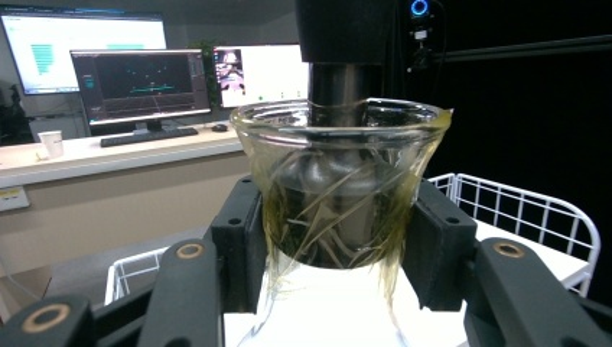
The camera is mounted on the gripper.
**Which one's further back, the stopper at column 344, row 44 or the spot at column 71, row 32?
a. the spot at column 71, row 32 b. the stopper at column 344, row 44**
a

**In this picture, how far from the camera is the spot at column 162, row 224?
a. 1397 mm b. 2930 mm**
a

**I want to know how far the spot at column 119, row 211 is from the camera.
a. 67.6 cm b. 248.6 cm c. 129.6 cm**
c

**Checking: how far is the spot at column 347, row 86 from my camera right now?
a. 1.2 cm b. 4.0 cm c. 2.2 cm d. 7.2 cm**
d

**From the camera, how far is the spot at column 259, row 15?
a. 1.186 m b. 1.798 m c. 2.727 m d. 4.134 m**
d

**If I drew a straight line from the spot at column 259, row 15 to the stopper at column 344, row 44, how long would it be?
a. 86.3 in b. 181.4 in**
b

